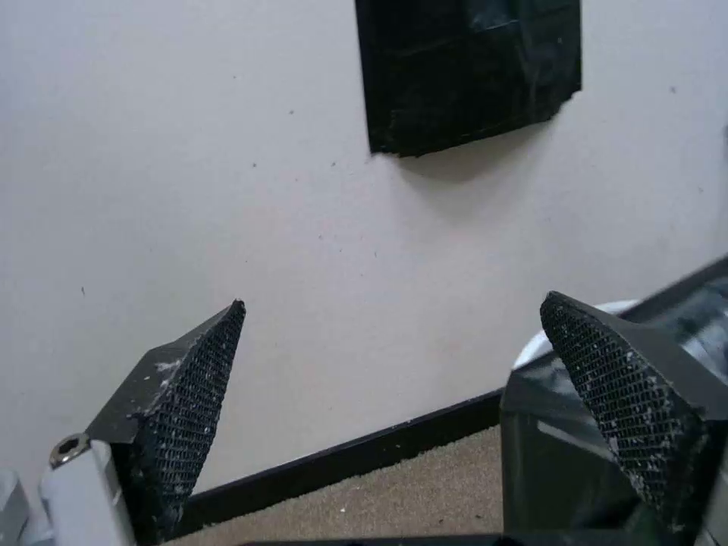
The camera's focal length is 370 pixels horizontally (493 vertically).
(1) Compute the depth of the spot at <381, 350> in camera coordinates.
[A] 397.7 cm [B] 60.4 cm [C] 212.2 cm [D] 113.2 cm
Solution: [B] 60.4 cm
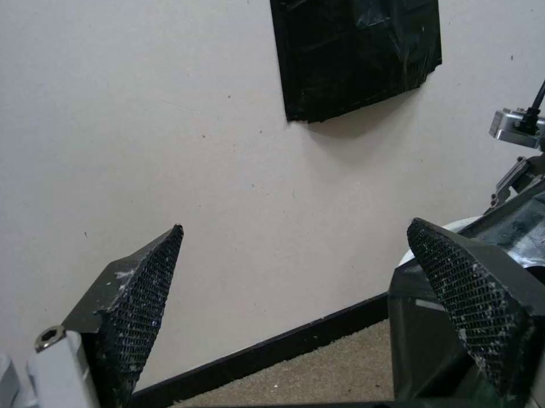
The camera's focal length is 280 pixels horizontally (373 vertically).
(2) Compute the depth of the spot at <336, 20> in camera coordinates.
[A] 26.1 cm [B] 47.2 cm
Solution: [B] 47.2 cm
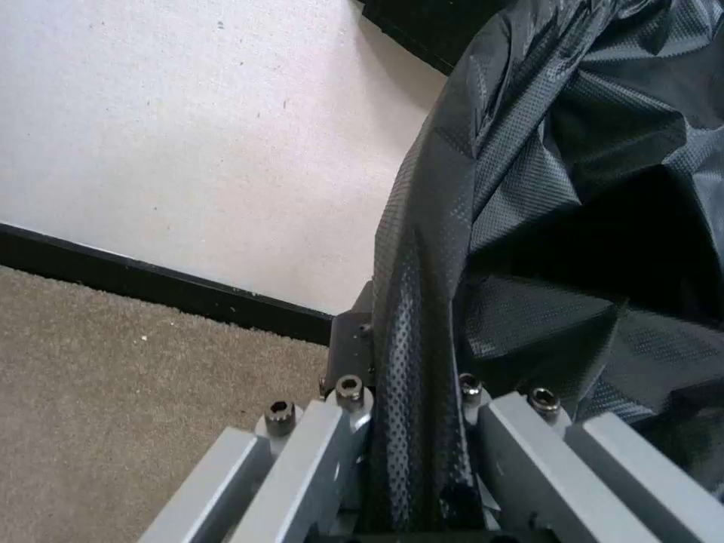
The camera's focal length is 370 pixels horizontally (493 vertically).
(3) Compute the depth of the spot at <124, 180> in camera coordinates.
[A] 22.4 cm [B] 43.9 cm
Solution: [B] 43.9 cm
